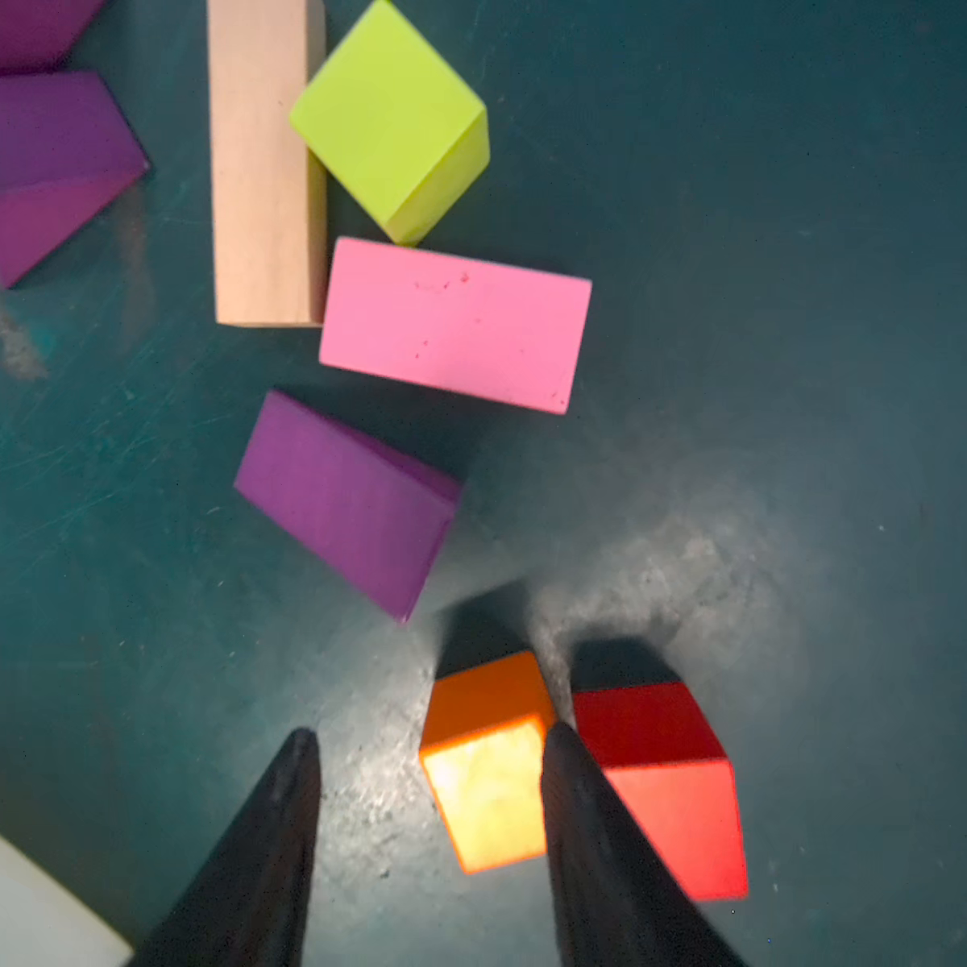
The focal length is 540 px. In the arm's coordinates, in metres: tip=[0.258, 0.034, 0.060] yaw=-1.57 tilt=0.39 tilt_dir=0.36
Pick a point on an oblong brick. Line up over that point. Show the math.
Oblong brick: at (348, 501)
Spot straight below the gripper: (450, 638)
Offset right in the image ≈ -0.023 m
Offset up in the image ≈ 0.037 m
Image right, in the arm's axes = (cos(yaw), sin(yaw)) = (cos(-1.57), sin(-1.57)) = (0.001, -1.000)
Image up, in the arm's axes = (-sin(yaw), cos(yaw)) = (1.000, 0.001)
Move = offset right · image right + offset up · image up = -0.023 · (0.001, -1.000) + 0.037 · (1.000, 0.001) = (0.037, 0.023) m
New position = tip + move = (0.258, 0.034) + (0.037, 0.023) = (0.295, 0.057) m
Length of the move = √(0.037² + 0.023²) = 0.044 m
Lined up before the move (within 0.02 m)? 0.044 ≥ 0.02, so no
